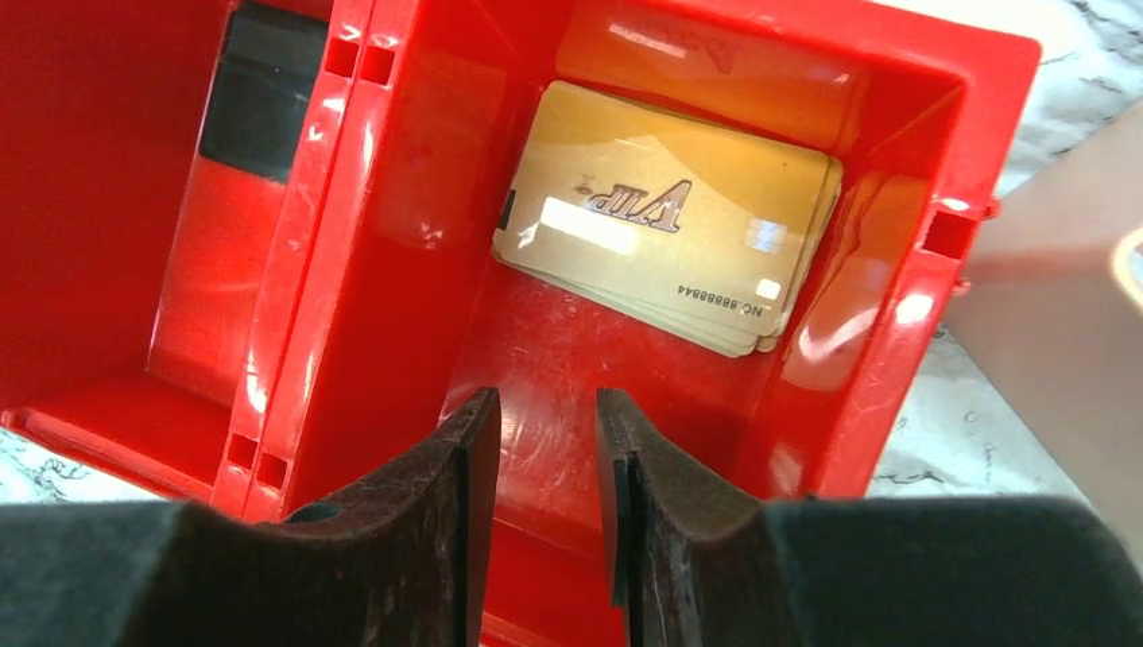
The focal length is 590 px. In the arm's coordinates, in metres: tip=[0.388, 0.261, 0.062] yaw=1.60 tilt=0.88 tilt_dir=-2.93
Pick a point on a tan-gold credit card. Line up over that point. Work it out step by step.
Tan-gold credit card: at (665, 205)
Spot straight below the gripper: (582, 380)
Gap right in the picture ≈ 0.028 m
Gap up in the picture ≈ 0.054 m
Picture right, in the arm's axes = (cos(yaw), sin(yaw)) = (cos(1.60), sin(1.60)) = (-0.029, 1.000)
Picture up, in the arm's axes = (-sin(yaw), cos(yaw)) = (-1.000, -0.029)
Move = gap right × picture right + gap up × picture up = 0.028 × (-0.029, 1.000) + 0.054 × (-1.000, -0.029) = (-0.055, 0.026) m
Goal = tip + move = (0.388, 0.261) + (-0.055, 0.026) = (0.333, 0.287) m
Length of the move = √((-0.055)² + 0.026²) = 0.061 m
Lined up before moving (within 0.02 m)? 0.061 ≥ 0.02, so no
